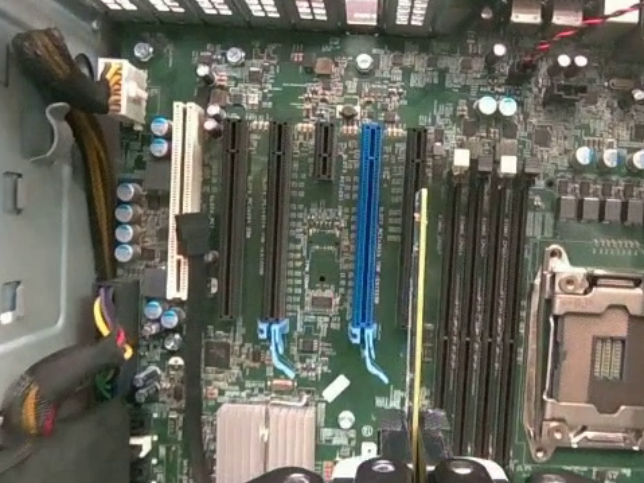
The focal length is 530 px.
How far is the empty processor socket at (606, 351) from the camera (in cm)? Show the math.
Actual size ~ 8.3 cm
Edges: (603, 448), (610, 271)
Size in pixels = sqrt((610 - 603)**2 + (448 - 271)**2) = 177 px
Distance = focal length * actual size / size in pixels = 530 * 8.3 / 177 = 24.9 cm
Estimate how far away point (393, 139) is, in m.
0.244
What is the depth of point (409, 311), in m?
0.242
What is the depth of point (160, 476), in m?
0.251
